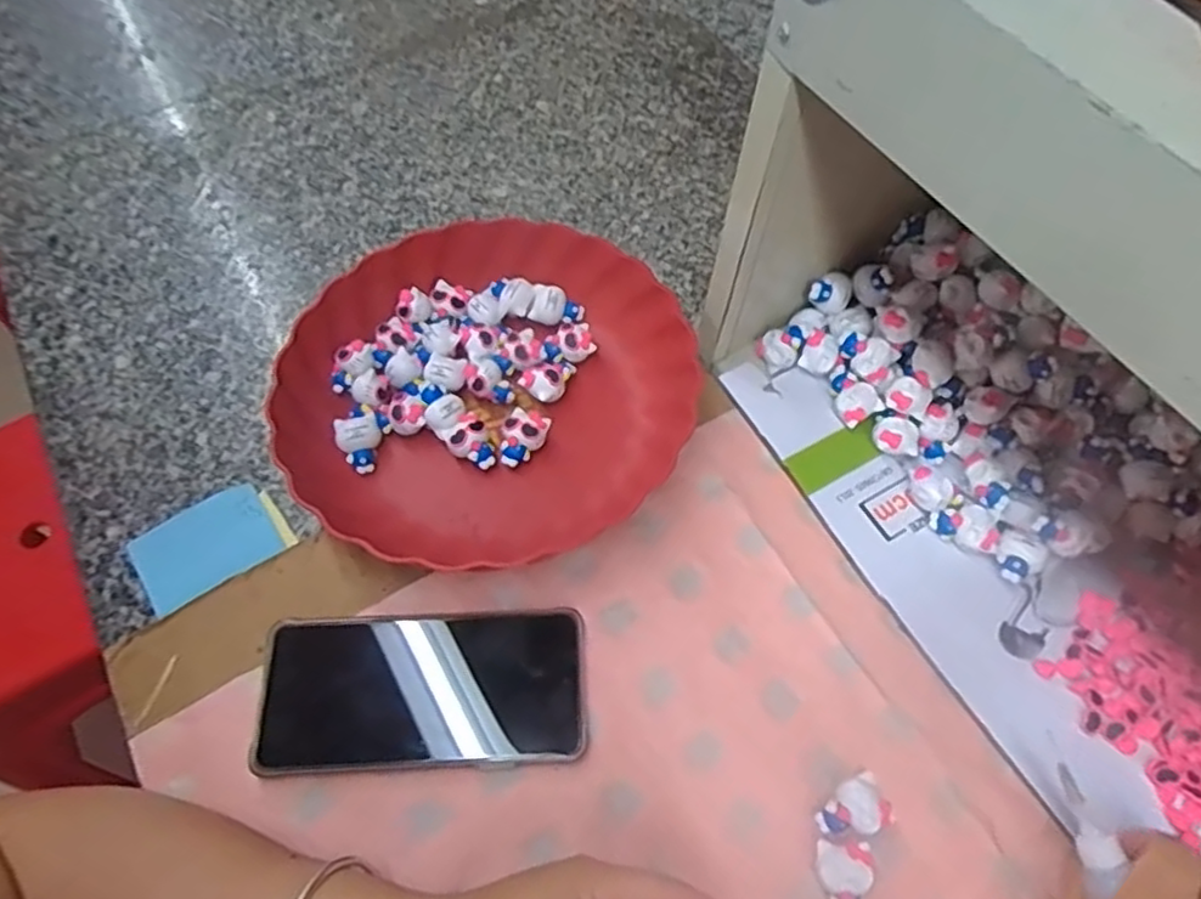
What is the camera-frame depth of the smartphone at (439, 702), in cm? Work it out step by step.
Edge pixels: (261, 700), (582, 683)
True size parallel to the image plane: about 16.8 cm
Apparent size = sqrt((582 - 261)^2 + (700 - 683)^2) = 321 px
Focal length: about 770 px
Depth = focal length * true size / apparent size = 770 * 16.8 / 321 = 40.3 cm
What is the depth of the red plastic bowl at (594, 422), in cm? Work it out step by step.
Edge pixels: (269, 389), (702, 389)
True size parallel to the image plane: about 27.0 cm
Apparent size = 702 - 269 = 433 px
Depth = focal length * true size / apparent size = 770 * 27.0 / 433 = 48.0 cm
